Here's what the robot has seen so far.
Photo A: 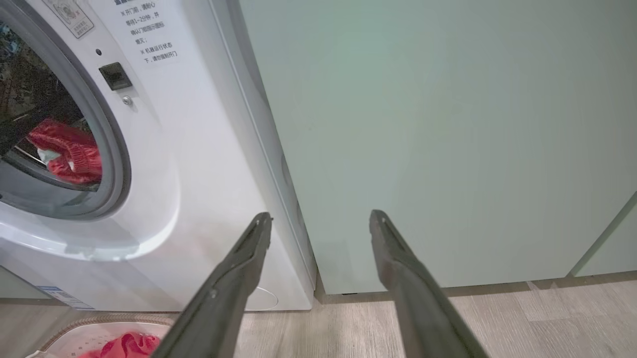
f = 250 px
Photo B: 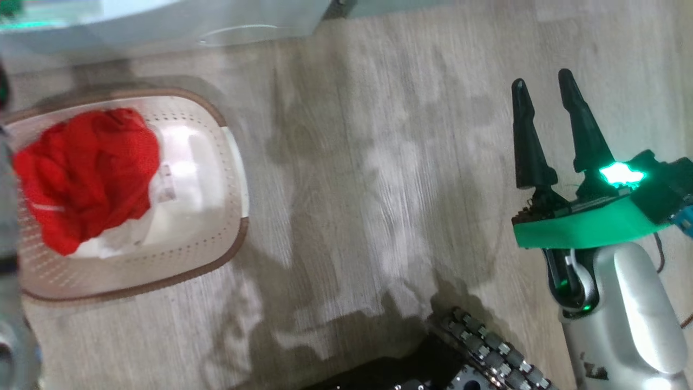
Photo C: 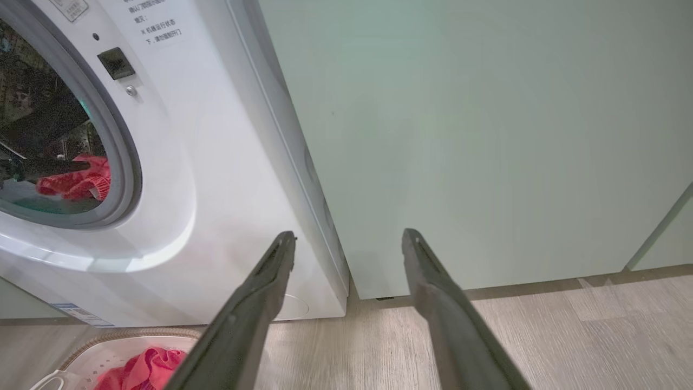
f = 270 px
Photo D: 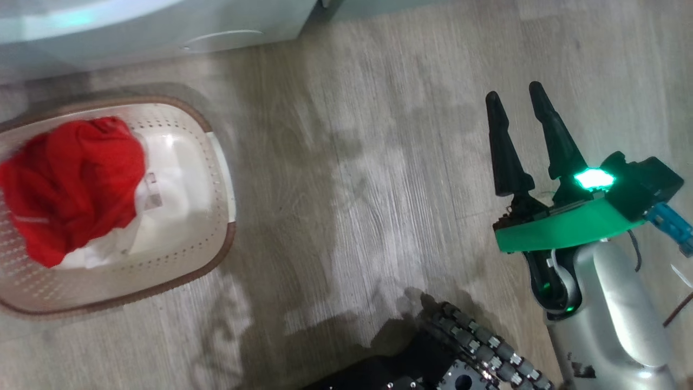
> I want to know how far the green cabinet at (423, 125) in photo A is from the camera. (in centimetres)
22.2 centimeters
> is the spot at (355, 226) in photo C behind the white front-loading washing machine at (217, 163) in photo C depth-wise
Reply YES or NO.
YES
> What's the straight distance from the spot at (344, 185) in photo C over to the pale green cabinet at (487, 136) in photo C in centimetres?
14.2 centimeters
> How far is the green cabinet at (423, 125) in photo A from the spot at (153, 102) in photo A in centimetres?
24.5 centimeters
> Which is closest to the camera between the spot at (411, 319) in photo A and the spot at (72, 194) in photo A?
The spot at (411, 319) in photo A
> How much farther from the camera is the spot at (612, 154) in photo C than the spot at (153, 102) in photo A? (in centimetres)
3.5 centimeters
